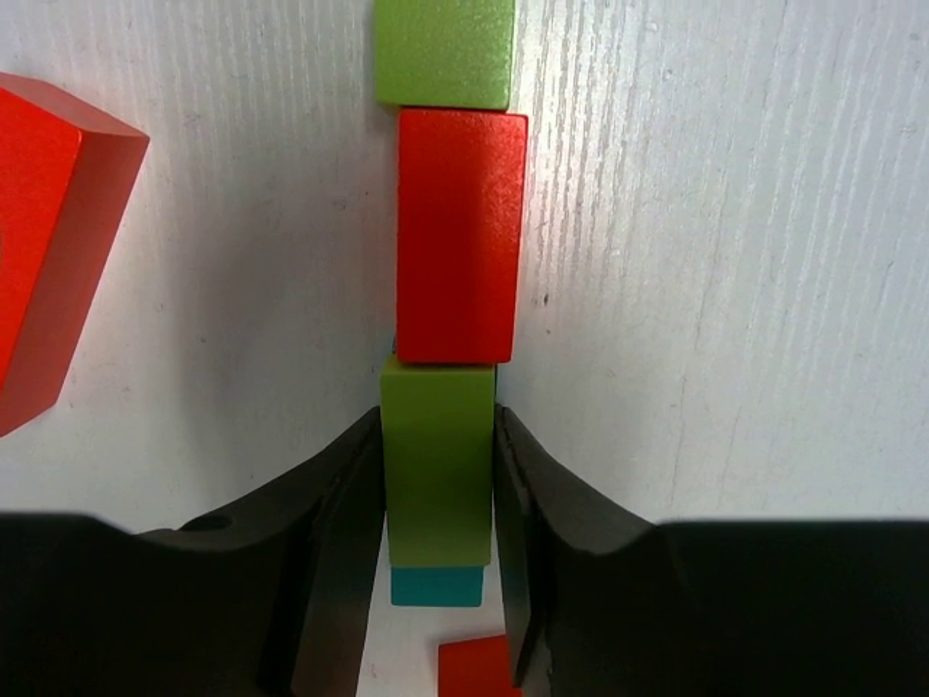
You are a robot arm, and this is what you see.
Scrolling through this picture from its lower end, which of the red block at (462, 159) or the small red cube at (472, 667) do you come across first?
Options: the small red cube | the red block
the small red cube
With image rows numbered from the top starting at zero, is the row number of the teal block at (450, 587) larger than that of the green wooden cube at (443, 51)?
Options: no | yes
yes
With one ping from a sonar on the camera, would it pick up the echo off the small red cube at (472, 667) before the one off the red block at (462, 159)?
Options: no | yes
no
